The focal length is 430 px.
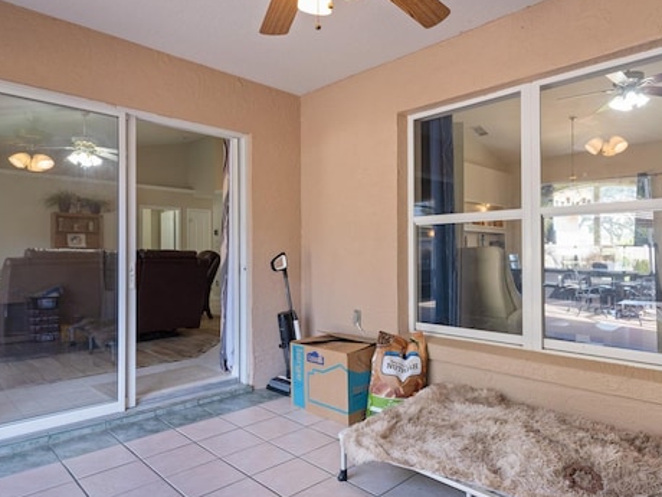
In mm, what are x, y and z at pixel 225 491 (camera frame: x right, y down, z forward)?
(-531, 1253, 2243)

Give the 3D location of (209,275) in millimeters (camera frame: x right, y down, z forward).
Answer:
(-1674, 398, 6321)

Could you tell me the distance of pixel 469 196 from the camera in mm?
3122

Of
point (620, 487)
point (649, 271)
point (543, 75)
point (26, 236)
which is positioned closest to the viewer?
point (620, 487)

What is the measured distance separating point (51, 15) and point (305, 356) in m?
2.82

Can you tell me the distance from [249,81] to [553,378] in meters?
3.41

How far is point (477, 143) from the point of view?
312cm

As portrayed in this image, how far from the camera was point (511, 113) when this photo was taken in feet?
9.45

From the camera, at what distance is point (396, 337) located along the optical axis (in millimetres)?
3094

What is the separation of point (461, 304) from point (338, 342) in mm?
1020

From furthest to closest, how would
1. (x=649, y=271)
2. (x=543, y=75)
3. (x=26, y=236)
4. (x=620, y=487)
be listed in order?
(x=26, y=236)
(x=543, y=75)
(x=649, y=271)
(x=620, y=487)

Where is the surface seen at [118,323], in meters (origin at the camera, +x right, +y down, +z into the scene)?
(-1.53, 0.56, 3.36)

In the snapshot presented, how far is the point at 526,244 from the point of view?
2.71 meters

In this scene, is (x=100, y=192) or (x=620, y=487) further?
(x=100, y=192)

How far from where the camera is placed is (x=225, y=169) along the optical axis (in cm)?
426

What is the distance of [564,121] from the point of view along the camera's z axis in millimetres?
2605

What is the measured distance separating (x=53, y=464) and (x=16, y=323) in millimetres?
1052

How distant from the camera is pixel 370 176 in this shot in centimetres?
361

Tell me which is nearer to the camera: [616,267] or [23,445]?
[616,267]

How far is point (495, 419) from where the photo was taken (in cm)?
222

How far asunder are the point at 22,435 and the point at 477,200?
11.1 ft

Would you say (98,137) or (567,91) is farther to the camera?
(98,137)

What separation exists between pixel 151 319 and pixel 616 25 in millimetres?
5384
